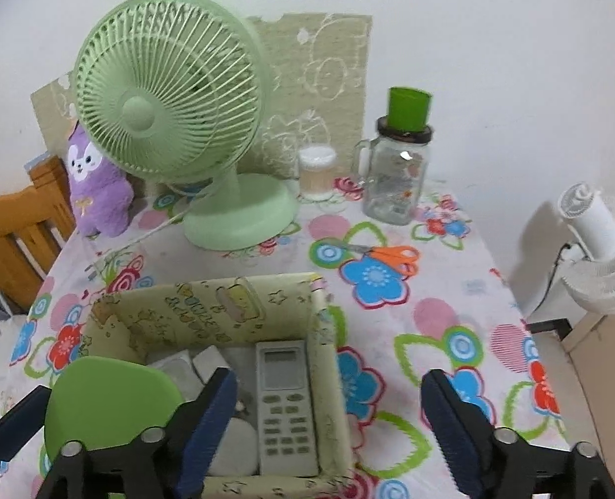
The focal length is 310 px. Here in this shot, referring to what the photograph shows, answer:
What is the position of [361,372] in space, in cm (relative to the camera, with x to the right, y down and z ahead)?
(4.9, 11.3, 26.3)

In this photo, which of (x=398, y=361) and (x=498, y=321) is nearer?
(x=398, y=361)

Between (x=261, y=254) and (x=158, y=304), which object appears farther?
(x=261, y=254)

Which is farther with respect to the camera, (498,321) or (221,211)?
(221,211)

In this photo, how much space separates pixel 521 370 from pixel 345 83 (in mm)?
451

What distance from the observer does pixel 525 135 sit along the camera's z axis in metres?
0.455

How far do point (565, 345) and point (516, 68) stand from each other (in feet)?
3.961

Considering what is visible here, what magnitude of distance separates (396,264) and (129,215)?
44.7 cm

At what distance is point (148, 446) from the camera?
0.061 metres

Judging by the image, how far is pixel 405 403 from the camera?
236 mm

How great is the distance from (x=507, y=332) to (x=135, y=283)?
46.5 centimetres

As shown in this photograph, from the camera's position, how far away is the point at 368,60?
391 millimetres

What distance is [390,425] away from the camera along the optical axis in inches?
8.76

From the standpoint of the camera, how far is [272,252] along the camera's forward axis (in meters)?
0.385

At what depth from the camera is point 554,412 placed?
204 millimetres

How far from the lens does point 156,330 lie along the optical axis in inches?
9.65

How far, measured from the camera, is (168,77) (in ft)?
0.657

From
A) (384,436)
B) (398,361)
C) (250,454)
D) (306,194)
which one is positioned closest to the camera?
(250,454)

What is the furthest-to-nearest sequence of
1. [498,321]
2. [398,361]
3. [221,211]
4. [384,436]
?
[221,211], [498,321], [398,361], [384,436]

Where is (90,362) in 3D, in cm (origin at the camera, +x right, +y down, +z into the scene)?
(-11.0, 5.1, 11.7)

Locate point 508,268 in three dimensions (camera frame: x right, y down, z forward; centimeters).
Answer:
(54.7, 3.3, 70.5)

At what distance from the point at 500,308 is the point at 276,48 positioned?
46.2 cm

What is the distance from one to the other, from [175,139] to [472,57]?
45.1cm
